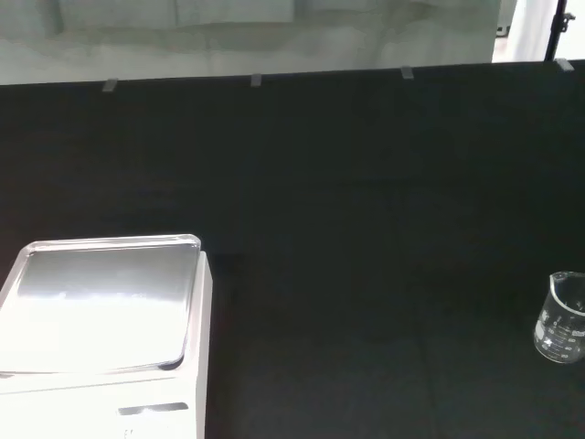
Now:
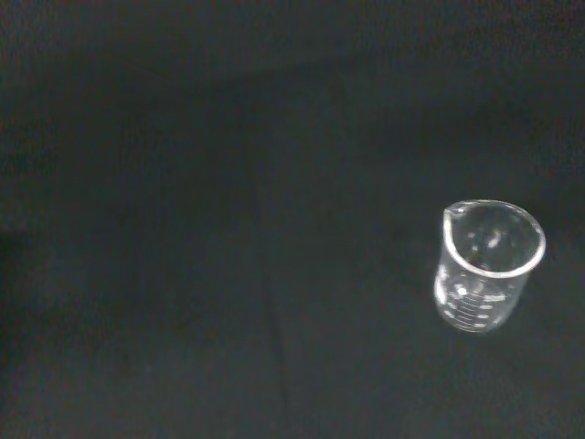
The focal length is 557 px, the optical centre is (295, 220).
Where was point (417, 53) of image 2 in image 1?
[520, 181]
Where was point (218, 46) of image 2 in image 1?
[373, 156]
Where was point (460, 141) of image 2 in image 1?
[552, 242]
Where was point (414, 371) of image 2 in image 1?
[518, 379]
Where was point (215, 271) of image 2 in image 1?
[377, 298]
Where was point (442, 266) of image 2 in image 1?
[545, 310]
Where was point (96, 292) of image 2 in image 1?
[296, 298]
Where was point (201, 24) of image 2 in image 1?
[361, 140]
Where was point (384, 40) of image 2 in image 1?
[495, 169]
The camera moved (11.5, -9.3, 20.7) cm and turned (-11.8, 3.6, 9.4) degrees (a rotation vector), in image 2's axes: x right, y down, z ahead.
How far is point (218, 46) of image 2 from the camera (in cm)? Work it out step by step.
In image 1: (373, 156)
Lens distortion: small
Without the rotation = (373, 156) rotated by (11.8, -3.6, -9.4) degrees = (319, 27)
Shift in x = 319 - 218 = 101 px
Pixels from centre = 319 - 295 = 24 px
Depth = (focal length * move right - pixels from centre * move ahead) / shift = (557 * 11.5 - 24 * 20.7) / 101 = (6405.5 - 496.8) / 101 = 5908.7 / 101 = 58.5 cm
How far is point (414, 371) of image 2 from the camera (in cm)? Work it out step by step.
In image 1: (518, 379)
Lens distortion: small
Without the rotation = (518, 379) rotated by (11.8, -3.6, -9.4) degrees = (485, 225)
Shift in y = 225 - 371 = -146 px
Pixels from centre = 225 - 220 = 5 px
Depth = (focal length * move down - pixels from centre * move ahead) / shift = (557 * (-9.3) - 5 * 20.7) / (-146) = (-5180.1 - 103.5) / (-146) = -5283.6 / (-146) = 36.2 cm
